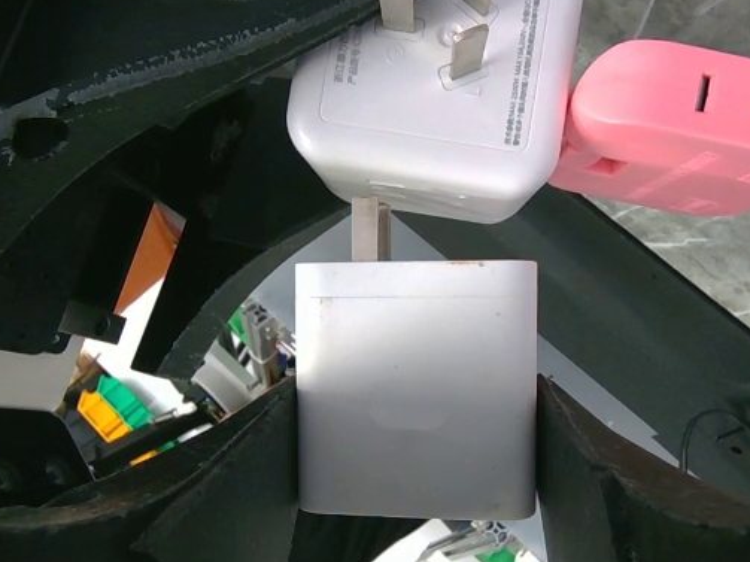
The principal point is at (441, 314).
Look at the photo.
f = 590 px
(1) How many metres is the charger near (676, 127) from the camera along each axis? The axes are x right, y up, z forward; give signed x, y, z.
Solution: 0.044, 0.035, 0.109
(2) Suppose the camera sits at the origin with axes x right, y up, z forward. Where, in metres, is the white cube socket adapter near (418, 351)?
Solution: -0.005, -0.008, 0.124
